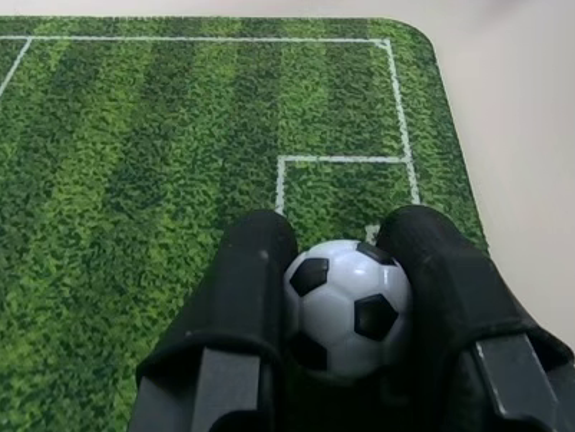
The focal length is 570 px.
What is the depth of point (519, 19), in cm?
17.7
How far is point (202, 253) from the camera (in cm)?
11.3
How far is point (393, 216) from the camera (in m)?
0.10
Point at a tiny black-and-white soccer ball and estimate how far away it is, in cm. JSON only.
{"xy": [344, 309], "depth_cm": 7.6}
